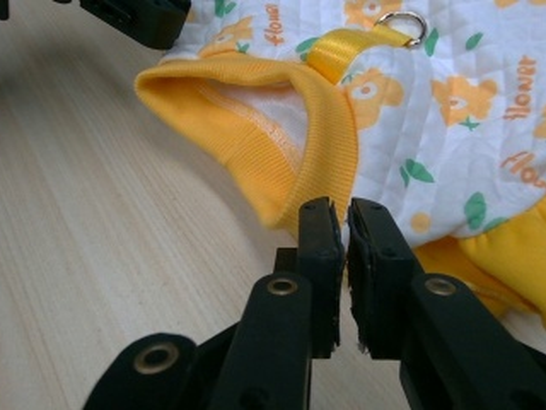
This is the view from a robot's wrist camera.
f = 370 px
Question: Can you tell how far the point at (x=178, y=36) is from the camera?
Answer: approximately 18.9 cm

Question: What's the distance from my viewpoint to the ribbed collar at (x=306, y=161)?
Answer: approximately 11.1 cm

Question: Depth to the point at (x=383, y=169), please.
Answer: approximately 11.3 cm

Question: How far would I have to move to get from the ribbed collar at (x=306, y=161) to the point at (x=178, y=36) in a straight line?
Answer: approximately 12.0 cm

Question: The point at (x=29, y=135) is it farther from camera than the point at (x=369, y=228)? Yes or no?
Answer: yes

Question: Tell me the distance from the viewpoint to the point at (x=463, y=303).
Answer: approximately 6.2 cm

